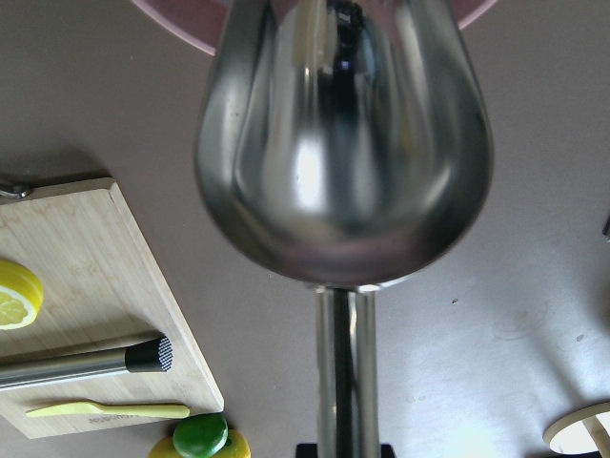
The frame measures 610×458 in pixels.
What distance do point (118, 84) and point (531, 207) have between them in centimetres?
33.5

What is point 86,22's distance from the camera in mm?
256

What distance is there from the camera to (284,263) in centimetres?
12.7

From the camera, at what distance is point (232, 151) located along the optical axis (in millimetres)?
131

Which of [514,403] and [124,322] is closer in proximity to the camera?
[124,322]

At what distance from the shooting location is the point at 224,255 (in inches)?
15.02

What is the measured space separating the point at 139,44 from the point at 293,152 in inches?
7.60

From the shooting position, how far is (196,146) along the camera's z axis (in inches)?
5.48

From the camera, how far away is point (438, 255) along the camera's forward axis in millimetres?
135

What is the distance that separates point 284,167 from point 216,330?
35.4 centimetres

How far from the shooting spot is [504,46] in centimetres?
28.7

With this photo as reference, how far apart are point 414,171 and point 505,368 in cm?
50.3

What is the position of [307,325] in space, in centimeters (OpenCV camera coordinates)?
(0.1, 10.1, 45.4)

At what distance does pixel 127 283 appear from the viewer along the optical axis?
37.2 cm

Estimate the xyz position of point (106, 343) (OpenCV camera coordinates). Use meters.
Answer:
(-0.190, 0.110, 0.418)

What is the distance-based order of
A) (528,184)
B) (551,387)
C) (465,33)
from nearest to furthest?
(465,33) → (528,184) → (551,387)

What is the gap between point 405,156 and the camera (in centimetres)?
12.7

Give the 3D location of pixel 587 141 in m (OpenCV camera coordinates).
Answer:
(0.217, -0.066, 0.339)

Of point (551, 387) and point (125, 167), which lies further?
point (551, 387)

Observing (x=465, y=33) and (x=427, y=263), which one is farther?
(x=465, y=33)

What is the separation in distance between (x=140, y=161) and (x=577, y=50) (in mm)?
308

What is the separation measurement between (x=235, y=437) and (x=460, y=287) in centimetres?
35.0

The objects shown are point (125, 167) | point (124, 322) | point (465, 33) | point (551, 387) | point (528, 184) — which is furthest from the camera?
point (551, 387)
